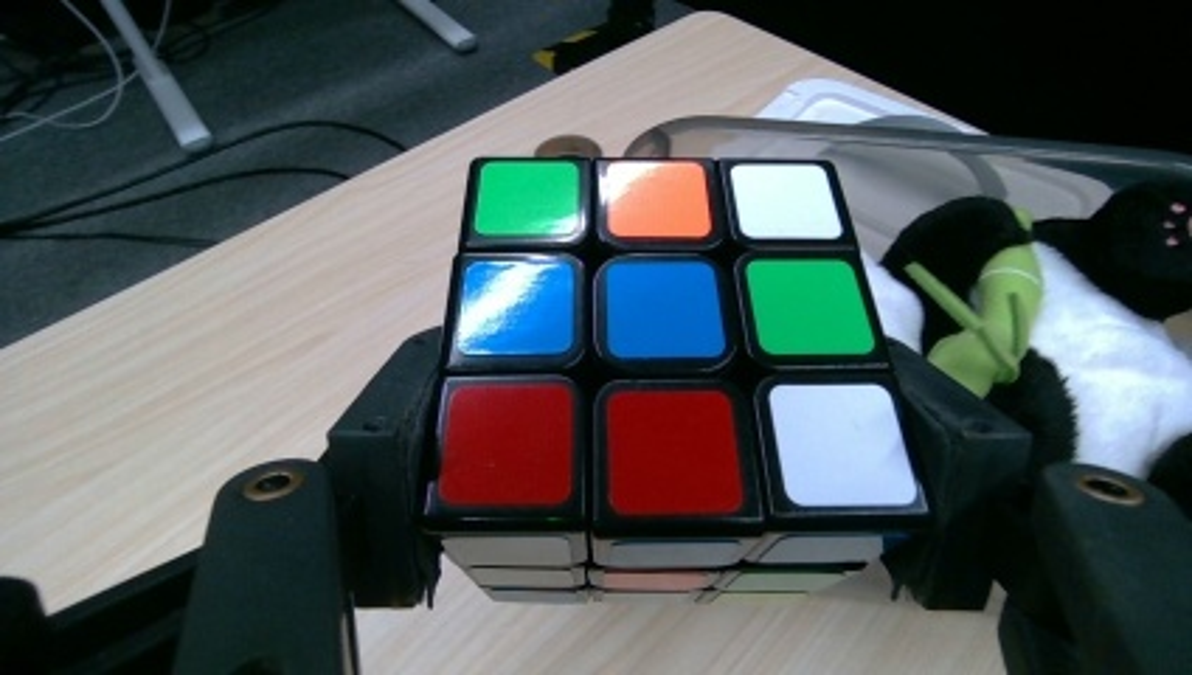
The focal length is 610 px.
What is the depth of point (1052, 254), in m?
0.230
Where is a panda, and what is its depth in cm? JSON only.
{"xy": [1097, 389], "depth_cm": 19.2}
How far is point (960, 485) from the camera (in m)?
0.070
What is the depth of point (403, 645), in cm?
25.0
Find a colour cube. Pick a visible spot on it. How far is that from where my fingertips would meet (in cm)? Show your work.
Where the fingertips would meet: at (647, 378), depth ≈ 11.4 cm
Colour cube: at (673, 448), depth ≈ 7.3 cm
Ahead = object depth - fingertip depth = 7.3 - 11.4 = -4.1 cm
Right of the fingertips ≈ 0.0 cm
Down from the fingertips ≈ 0.6 cm
Straight-line distance = √(ahead² + right² + down²) = √((-4.1)² + 0.0² + 0.6²) = 4.1 cm
